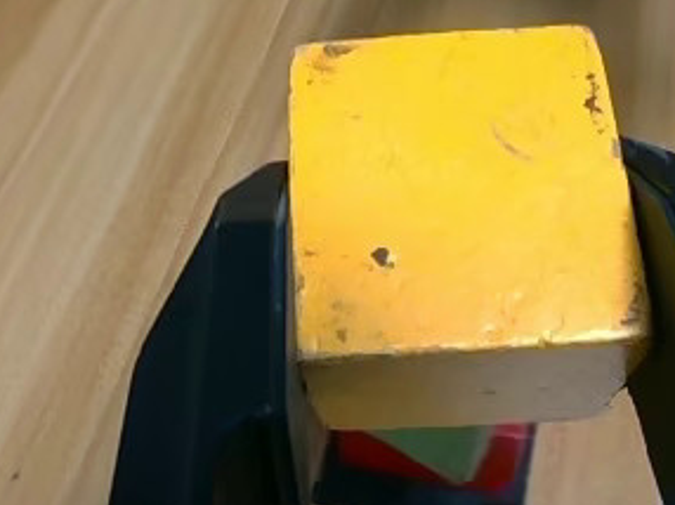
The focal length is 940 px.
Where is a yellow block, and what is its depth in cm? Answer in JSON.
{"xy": [470, 281], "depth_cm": 10.0}
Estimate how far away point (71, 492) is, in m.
0.224
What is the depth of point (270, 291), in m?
0.096
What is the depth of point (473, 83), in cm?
11.0
